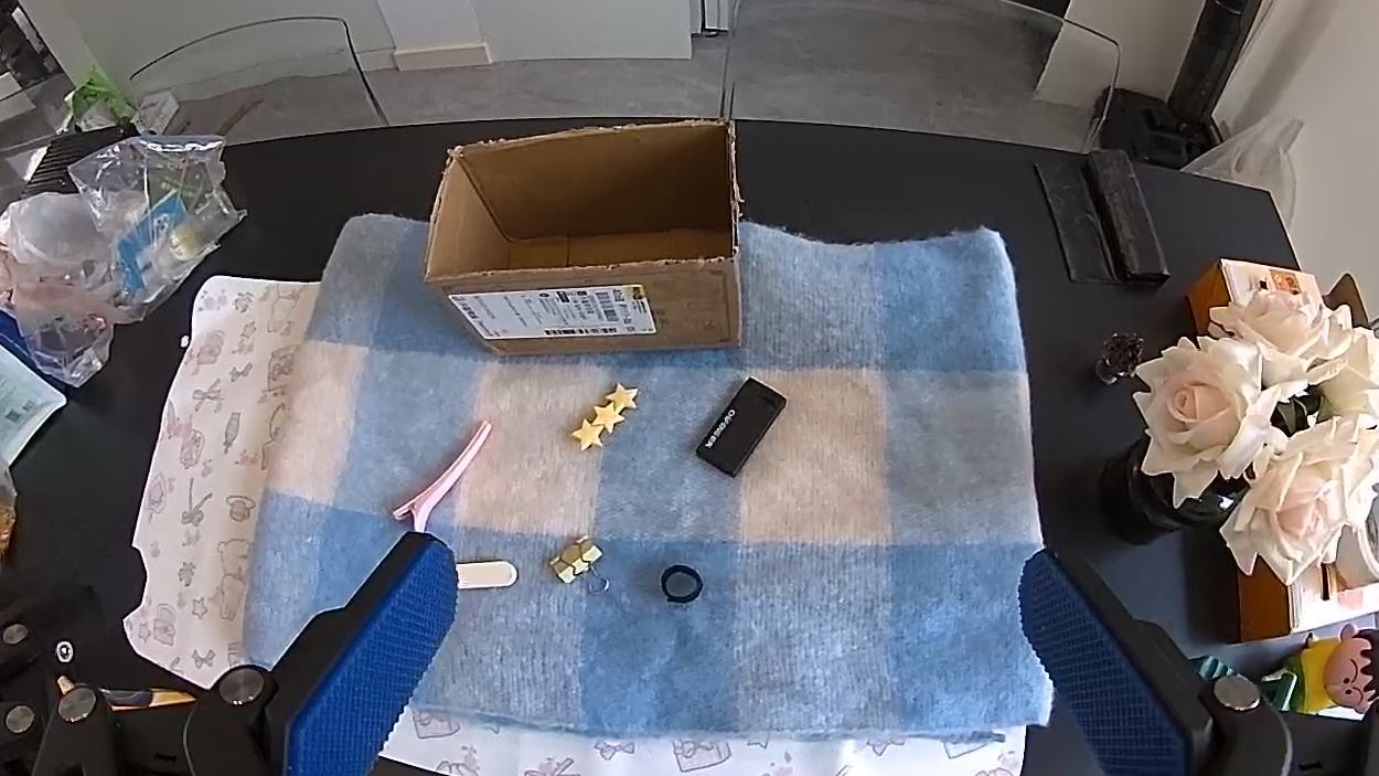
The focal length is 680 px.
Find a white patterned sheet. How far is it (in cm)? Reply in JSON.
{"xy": [226, 397], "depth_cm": 51.1}
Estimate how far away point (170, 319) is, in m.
0.549
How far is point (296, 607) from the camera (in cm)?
39.8
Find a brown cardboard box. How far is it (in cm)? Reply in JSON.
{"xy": [595, 237], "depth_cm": 53.7}
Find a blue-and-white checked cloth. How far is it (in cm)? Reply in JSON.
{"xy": [857, 562], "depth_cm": 43.1}
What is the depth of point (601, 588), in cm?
42.6
